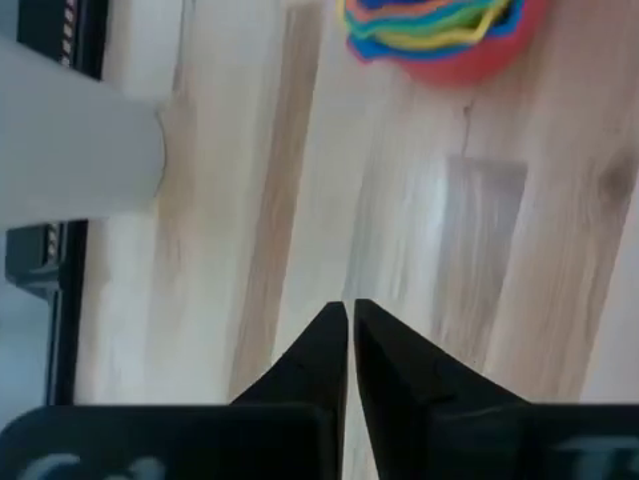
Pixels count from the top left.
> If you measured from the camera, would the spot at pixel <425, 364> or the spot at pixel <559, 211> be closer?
the spot at pixel <425, 364>
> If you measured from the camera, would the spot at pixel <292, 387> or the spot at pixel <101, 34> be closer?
the spot at pixel <292, 387>
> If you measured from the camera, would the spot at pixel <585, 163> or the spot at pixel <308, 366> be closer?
the spot at pixel <308, 366>
